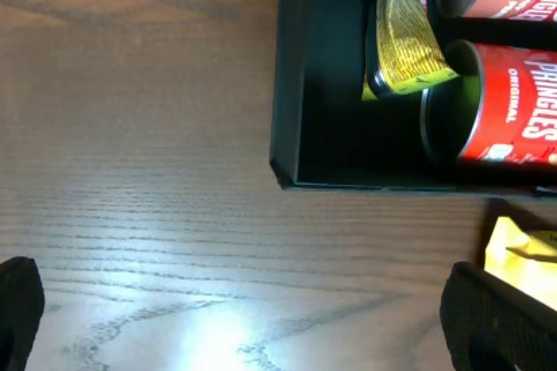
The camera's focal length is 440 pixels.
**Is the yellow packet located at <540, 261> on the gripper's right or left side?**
Right

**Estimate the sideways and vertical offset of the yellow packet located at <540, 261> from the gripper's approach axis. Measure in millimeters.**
Right: 176 millimeters, then down: 109 millimeters

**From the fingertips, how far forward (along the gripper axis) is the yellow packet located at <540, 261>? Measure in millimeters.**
123 millimeters

